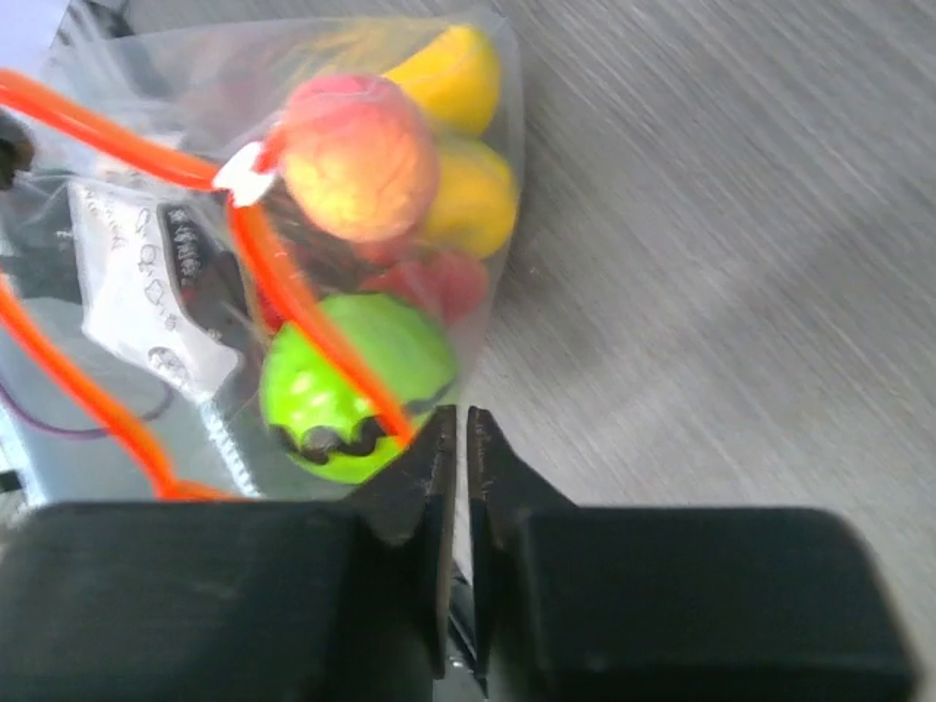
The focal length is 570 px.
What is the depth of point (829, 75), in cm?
27.2
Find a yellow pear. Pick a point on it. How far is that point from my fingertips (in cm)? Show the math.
Where the fingertips would meet: pixel (459, 419), depth: about 14.9 cm
Yellow pear: pixel (449, 76), depth: about 29.3 cm
Forward = object depth - fingertip depth = 29.3 - 14.9 = 14.4 cm
Right of the fingertips: about -0.8 cm
Down from the fingertips: about -15.9 cm
Total distance = sqrt(forward^2 + right^2 + down^2) = sqrt(14.4^2 + (-0.8)^2 + (-15.9)^2) = 21.5 cm
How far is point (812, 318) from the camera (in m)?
0.285
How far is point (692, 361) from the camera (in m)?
0.316
